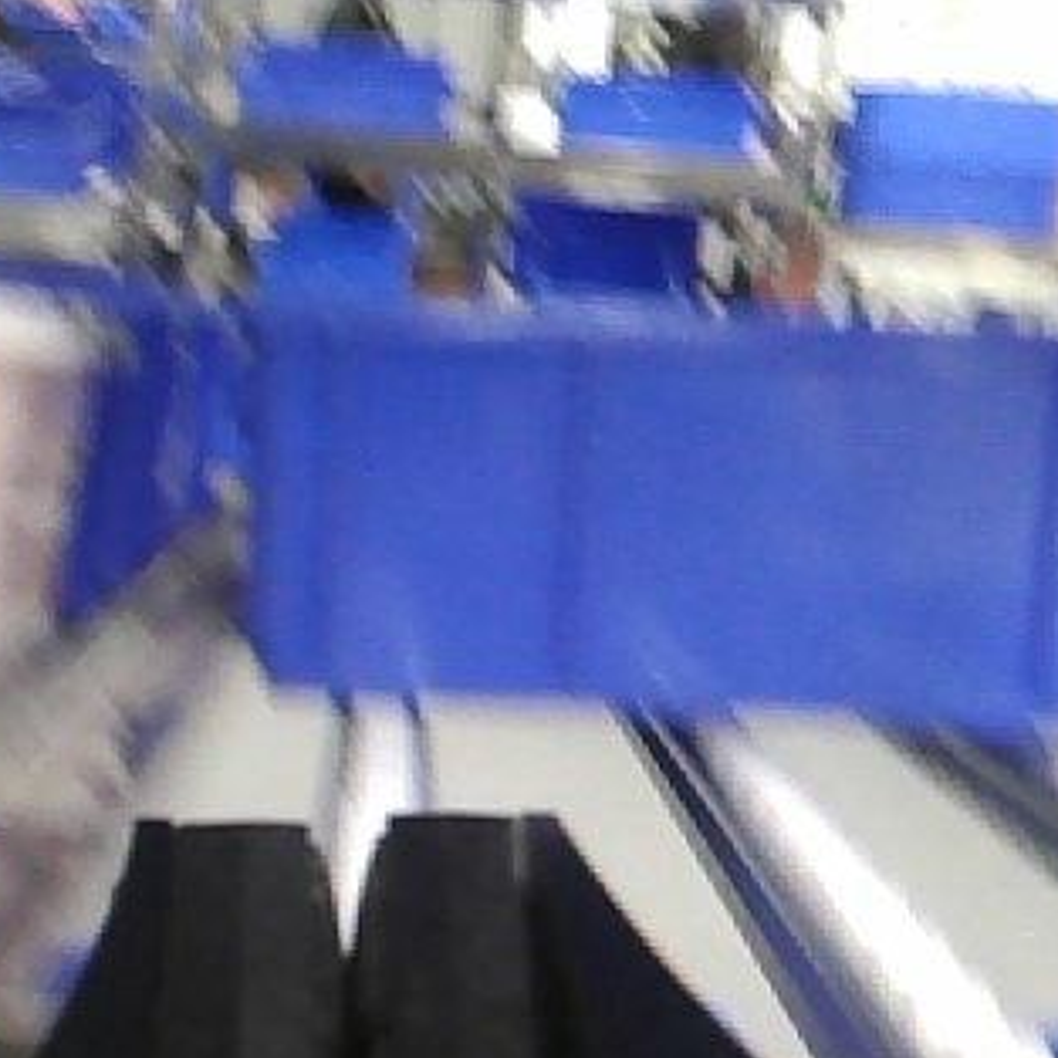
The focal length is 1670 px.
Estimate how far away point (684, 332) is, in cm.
66.3
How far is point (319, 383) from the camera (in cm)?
67.5
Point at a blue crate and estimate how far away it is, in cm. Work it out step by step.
Pixel: (664, 512)
Edge pixels: (809, 701), (829, 337)
Span in the image = √((829 − 809)² + (701 − 337)²) = 365 px
True span ≈ 14.9 cm
Distance from the camera = focal length × true span / span in the image = 1670 × 14.9 / 365 = 68.2 cm
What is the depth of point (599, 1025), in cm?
9.0
